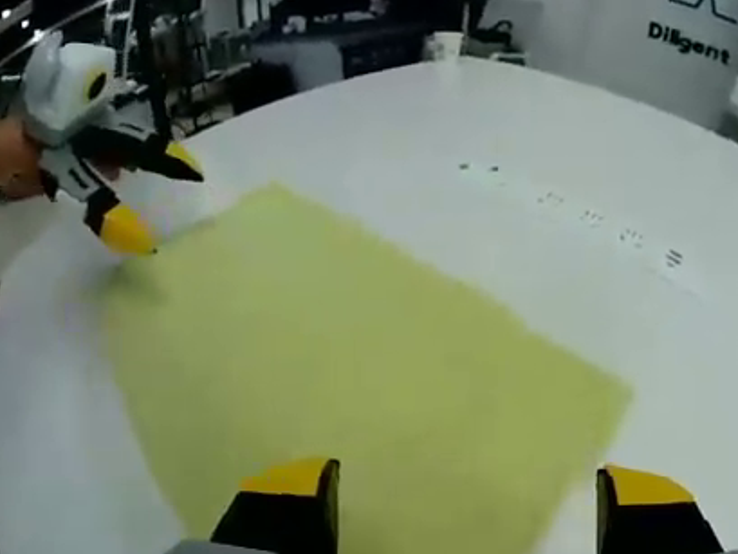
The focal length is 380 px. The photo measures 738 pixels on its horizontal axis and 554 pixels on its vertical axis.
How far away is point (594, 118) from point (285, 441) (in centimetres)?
62.3

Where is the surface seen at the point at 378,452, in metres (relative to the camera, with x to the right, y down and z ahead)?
(0.001, 0.083, 0.170)

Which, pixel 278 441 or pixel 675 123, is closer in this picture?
pixel 278 441

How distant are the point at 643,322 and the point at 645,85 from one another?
2378mm

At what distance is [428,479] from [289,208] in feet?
0.87

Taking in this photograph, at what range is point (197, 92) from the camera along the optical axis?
3.67 m

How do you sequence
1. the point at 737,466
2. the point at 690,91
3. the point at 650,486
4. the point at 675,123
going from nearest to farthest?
the point at 650,486
the point at 737,466
the point at 675,123
the point at 690,91

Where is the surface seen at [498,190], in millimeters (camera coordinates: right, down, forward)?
(121, -84, 342)

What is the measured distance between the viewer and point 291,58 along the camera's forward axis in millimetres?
2151

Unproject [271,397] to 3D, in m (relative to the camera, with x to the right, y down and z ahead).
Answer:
(-0.056, 0.065, 0.201)

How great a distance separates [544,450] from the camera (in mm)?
155

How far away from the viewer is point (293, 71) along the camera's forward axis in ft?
7.23

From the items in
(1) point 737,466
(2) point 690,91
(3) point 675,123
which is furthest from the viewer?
(2) point 690,91

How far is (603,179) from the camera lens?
34.8 cm

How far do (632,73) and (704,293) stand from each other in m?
2.34

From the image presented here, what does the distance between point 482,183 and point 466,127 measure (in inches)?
6.51

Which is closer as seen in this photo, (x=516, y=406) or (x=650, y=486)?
(x=650, y=486)

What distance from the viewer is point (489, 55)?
1.68m

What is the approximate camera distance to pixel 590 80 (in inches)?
75.98

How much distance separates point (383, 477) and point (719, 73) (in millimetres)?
2506

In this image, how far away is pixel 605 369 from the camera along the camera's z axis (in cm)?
18.5

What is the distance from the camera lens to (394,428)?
0.18m
